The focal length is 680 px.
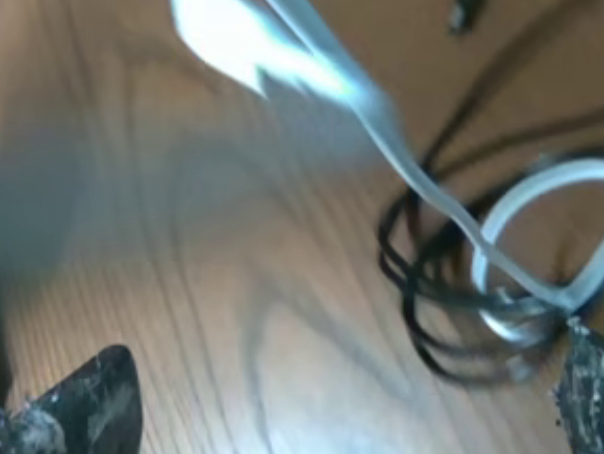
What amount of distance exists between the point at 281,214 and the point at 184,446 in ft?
0.403

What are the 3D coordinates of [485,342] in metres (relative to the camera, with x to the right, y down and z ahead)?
(0.080, 0.049, 0.296)

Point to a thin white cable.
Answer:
[573, 172]

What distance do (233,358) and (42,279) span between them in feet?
0.476

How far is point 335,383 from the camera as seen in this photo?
318 millimetres

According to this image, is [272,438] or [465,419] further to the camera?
[272,438]

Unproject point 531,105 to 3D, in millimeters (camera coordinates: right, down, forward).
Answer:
(112, -59, 322)

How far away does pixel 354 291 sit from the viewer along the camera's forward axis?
0.329 meters

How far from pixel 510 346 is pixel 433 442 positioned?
5.2cm

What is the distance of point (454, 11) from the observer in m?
0.358

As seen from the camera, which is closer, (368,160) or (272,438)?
(272,438)

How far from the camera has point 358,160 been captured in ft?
1.156

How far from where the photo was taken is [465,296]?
306 mm

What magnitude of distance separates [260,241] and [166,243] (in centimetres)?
6.0

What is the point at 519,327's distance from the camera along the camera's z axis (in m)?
0.291

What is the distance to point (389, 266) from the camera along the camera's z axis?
326mm

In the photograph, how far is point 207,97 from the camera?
41.1 cm

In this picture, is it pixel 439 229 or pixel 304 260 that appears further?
pixel 304 260
